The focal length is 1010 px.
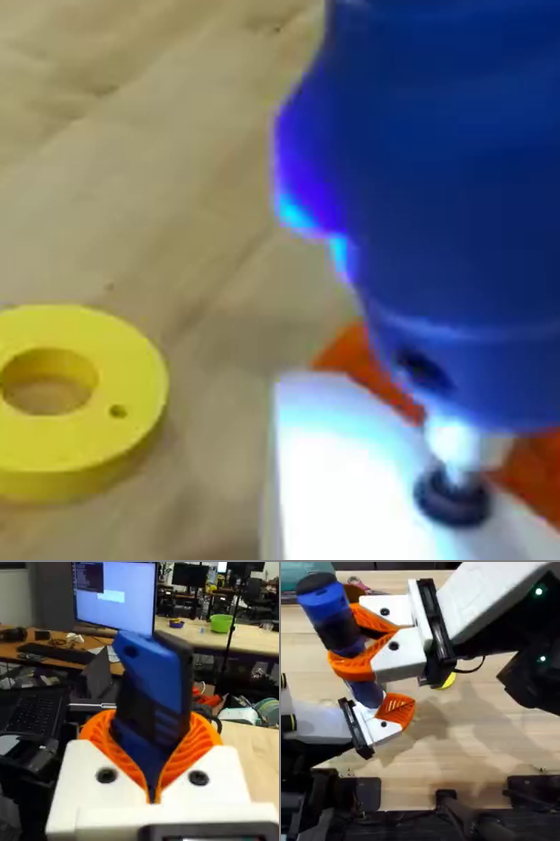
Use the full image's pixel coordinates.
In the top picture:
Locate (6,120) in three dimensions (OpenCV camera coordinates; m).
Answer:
(-0.149, -0.087, 0.542)

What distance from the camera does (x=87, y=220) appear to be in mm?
477

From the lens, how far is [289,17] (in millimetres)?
699

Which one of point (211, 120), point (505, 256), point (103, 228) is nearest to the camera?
point (505, 256)

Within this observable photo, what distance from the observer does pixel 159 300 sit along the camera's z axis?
437 millimetres

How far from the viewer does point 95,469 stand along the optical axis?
343 mm

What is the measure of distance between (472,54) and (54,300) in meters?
0.345

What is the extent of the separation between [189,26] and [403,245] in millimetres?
575

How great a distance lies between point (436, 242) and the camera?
117 mm

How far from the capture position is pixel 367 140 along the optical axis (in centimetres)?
11.5

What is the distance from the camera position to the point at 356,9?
11.2 cm

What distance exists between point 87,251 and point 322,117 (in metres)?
0.350

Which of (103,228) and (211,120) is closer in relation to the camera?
(103,228)

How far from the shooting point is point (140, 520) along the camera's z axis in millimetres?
344

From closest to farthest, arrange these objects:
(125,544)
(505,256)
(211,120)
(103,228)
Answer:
(505,256) → (125,544) → (103,228) → (211,120)

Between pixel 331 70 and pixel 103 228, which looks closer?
pixel 331 70

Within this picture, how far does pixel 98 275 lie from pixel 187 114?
15.8cm

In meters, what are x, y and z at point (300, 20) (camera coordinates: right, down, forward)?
(0.014, -0.180, 0.697)

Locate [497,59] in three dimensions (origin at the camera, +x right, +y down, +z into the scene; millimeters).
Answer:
(22, -22, 103)

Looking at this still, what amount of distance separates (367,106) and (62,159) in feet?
1.394

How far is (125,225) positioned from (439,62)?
0.383 m

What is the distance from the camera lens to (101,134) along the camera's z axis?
541mm
